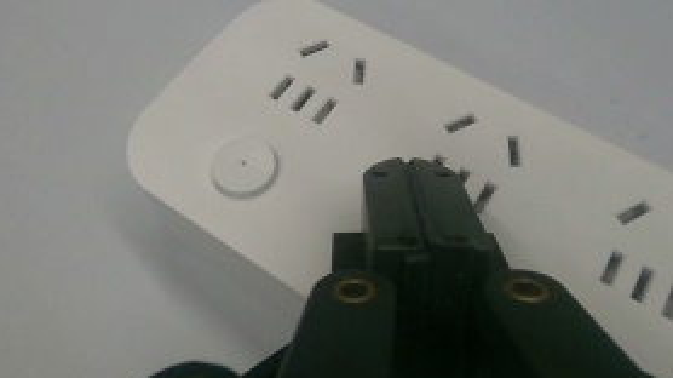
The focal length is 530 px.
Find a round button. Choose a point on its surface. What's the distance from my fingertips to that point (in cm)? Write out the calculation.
Where the fingertips would meet: at (389, 205), depth ≈ 11.2 cm
Round button: at (248, 158), depth ≈ 11.7 cm
Ahead = object depth - fingertip depth = 11.7 - 11.2 = 0.5 cm
Right of the fingertips ≈ -3.1 cm
Down from the fingertips ≈ -1.0 cm
Straight-line distance = √(ahead² + right² + down²) = √(0.5² + (-3.1)² + (-1.0)²) = 3.3 cm
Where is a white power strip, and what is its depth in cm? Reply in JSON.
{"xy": [303, 100], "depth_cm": 12.7}
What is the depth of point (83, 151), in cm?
15.7
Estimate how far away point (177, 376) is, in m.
0.060
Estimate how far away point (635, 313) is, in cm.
10.1
